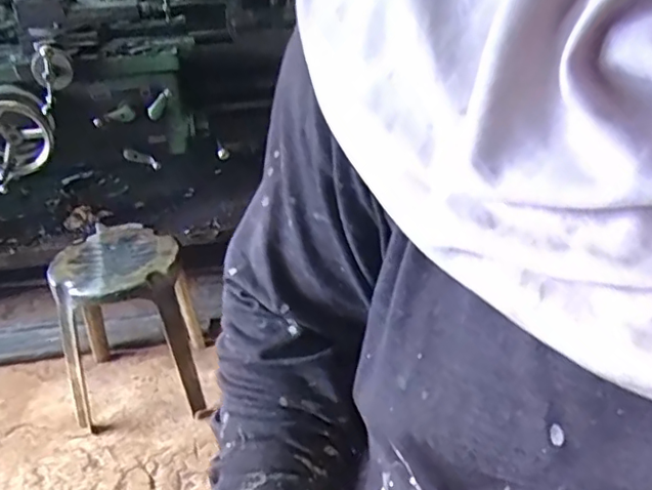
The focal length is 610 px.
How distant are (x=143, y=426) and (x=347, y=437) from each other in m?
1.401

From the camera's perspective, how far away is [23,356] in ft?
5.898

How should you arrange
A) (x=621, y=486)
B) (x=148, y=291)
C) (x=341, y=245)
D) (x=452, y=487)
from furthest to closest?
(x=148, y=291) → (x=341, y=245) → (x=452, y=487) → (x=621, y=486)

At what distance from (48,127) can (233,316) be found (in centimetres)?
141.6

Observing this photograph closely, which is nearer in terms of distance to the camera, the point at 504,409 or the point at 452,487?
the point at 504,409

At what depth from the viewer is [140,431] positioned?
158.8 cm

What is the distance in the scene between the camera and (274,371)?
1.136 ft

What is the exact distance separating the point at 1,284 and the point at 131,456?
2.728 feet

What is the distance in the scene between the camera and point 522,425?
0.652ft

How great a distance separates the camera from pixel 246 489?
32.3 centimetres

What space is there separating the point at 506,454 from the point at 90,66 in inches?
67.57

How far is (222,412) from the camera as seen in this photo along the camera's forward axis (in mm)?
360

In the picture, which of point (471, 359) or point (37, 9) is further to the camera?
point (37, 9)

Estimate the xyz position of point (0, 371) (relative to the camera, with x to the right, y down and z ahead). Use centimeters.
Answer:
(-93.7, 36.4, 175.4)

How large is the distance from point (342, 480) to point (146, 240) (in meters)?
1.357

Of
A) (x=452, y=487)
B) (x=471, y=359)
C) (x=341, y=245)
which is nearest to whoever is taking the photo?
(x=471, y=359)

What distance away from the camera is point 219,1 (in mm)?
2139

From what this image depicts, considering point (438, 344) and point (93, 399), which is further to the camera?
point (93, 399)

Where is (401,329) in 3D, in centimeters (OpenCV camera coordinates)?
(2.9, 3.3, 23.5)

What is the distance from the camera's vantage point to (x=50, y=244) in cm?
195.4

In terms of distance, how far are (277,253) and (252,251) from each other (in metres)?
0.040

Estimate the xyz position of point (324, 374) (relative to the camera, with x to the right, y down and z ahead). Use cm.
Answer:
(-0.1, 7.3, 34.3)

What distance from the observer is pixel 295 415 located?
33.9cm
